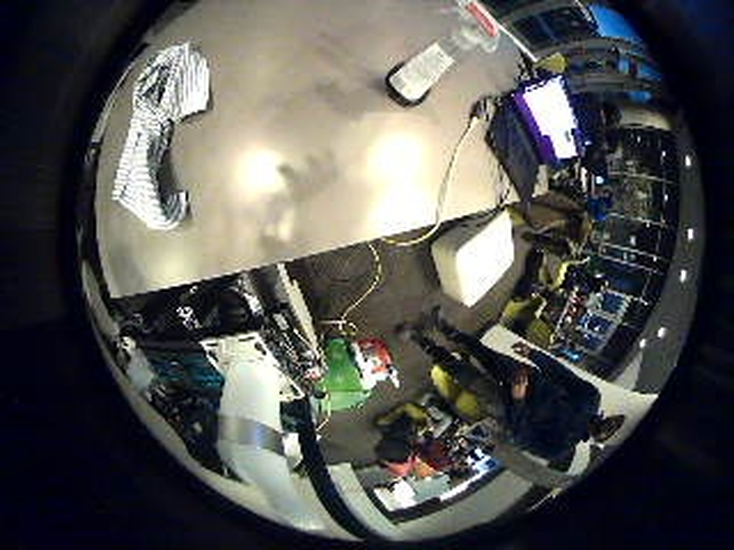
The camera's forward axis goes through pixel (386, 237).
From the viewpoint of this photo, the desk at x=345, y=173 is 10.9 inches away.
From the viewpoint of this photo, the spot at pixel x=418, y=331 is 54.0 inches away.
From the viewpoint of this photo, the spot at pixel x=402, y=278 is 47.3 inches away.
